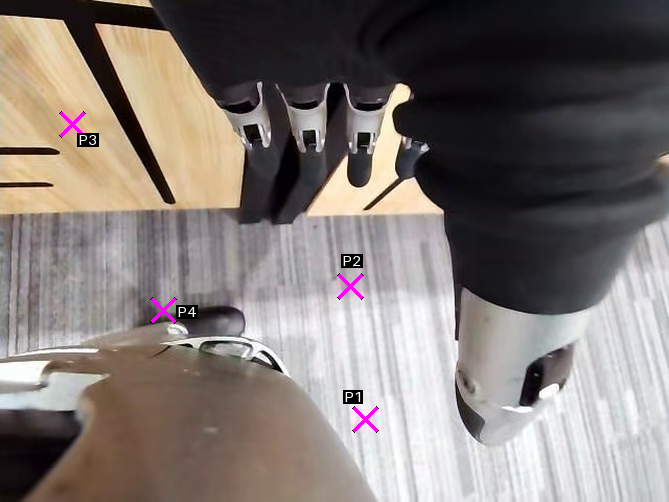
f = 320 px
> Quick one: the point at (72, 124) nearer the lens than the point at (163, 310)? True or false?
true
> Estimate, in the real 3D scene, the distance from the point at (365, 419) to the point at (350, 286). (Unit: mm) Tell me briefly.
That's roughly 292 mm.
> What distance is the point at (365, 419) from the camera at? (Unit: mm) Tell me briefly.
I'd estimate 685 mm.
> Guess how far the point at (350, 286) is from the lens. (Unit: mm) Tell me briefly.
732 mm from the camera.
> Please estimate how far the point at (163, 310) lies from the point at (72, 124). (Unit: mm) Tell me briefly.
Just about 378 mm.
